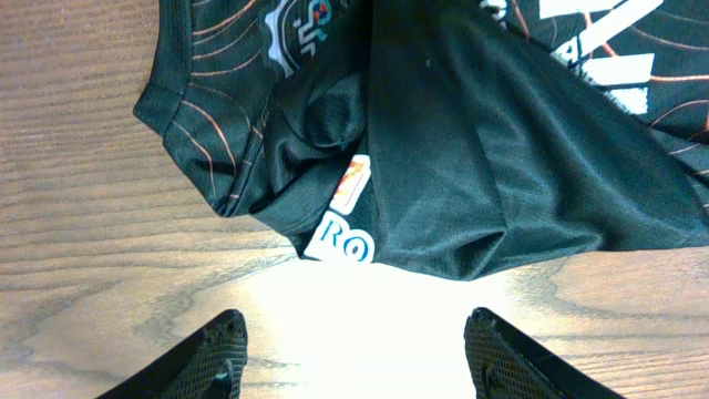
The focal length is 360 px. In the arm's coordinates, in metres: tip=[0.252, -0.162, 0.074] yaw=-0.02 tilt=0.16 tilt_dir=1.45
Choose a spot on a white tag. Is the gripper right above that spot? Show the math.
White tag: pixel (340, 244)
Going straight down, the gripper lands at: (352, 231)
Offset right in the image ≈ -0.006 m
Offset up in the image ≈ -0.007 m
Image right, in the arm's axes = (cos(yaw), sin(yaw)) = (cos(-0.02), sin(-0.02)) = (1.000, -0.020)
Image up, in the arm's axes = (-sin(yaw), cos(yaw)) = (0.020, 1.000)
Move = offset right × image right + offset up × image up = -0.006 × (1.000, -0.020) + (-0.007) × (0.020, 1.000) = (-0.006, -0.007) m
Target = tip + move = (0.252, -0.162) + (-0.006, -0.007) = (0.246, -0.169) m
Distance to move = √((-0.006)² + (-0.007)²) = 0.009 m
Lined up (within 0.02 m)? 0.009 < 0.02, so yes
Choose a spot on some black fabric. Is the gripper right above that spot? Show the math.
Black fabric: pixel (525, 177)
Going straight down, the gripper lands at: (352, 231)
Offset right in the image ≈ 0.077 m
Offset up in the image ≈ 0.025 m
Image right, in the arm's axes = (cos(yaw), sin(yaw)) = (cos(-0.02), sin(-0.02)) = (1.000, -0.020)
Image up, in the arm's axes = (-sin(yaw), cos(yaw)) = (0.020, 1.000)
Move = offset right × image right + offset up × image up = 0.077 × (1.000, -0.020) + 0.025 × (0.020, 1.000) = (0.077, 0.023) m
Target = tip + move = (0.252, -0.162) + (0.077, 0.023) = (0.329, -0.139) m
Distance to move = √(0.077² + 0.023²) = 0.080 m
Lined up (within 0.02 m)? 0.080 ≥ 0.02, so no
